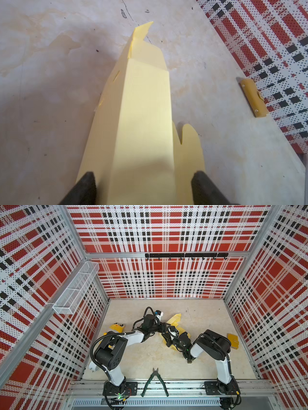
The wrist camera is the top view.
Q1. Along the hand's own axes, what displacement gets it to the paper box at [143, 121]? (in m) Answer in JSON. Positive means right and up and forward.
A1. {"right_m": 0.000, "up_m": 0.022, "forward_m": 0.025}

